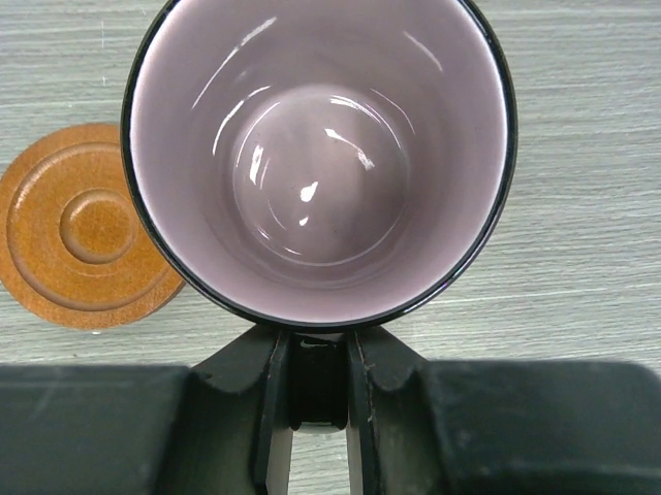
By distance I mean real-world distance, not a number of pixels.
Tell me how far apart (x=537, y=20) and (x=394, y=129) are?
0.643 feet

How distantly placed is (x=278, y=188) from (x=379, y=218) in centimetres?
3.5

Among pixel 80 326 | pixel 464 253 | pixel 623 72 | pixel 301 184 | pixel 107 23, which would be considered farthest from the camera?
pixel 623 72

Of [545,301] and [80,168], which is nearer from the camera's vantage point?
[80,168]

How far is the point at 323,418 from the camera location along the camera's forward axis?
0.345 feet

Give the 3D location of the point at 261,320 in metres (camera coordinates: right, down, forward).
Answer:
(-0.015, 0.016, 0.095)

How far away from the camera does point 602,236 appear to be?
243mm

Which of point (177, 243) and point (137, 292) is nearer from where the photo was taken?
point (177, 243)

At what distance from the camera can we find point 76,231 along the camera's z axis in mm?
214

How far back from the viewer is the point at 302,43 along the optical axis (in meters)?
0.113

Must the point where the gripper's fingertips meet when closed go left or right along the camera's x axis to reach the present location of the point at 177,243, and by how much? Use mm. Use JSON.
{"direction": "left", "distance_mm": 32}

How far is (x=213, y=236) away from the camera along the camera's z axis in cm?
11.3

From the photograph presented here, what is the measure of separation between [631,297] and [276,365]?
0.247 meters

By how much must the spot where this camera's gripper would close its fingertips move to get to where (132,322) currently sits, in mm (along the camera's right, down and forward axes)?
(-102, 20, 69)

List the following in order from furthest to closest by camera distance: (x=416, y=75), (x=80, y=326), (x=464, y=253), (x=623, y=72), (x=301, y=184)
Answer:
(x=623, y=72) → (x=80, y=326) → (x=301, y=184) → (x=416, y=75) → (x=464, y=253)

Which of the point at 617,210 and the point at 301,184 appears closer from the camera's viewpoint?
the point at 301,184

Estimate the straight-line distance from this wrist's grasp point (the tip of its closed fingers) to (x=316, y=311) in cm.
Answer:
5.1

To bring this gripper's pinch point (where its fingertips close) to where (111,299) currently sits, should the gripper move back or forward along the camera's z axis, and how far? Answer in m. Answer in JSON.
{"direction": "forward", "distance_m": 0.060}

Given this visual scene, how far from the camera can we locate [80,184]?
0.702 feet

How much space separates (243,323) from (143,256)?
0.210 ft

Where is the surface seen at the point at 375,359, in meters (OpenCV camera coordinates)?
(0.011, 0.023, 0.085)

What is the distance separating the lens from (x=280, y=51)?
113mm

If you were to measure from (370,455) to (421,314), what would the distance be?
0.161 metres

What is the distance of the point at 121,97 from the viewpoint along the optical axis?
229 mm

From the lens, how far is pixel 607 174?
0.247 m

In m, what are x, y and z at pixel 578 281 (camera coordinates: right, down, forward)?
(0.151, 0.017, 0.239)

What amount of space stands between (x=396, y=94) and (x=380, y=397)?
91mm
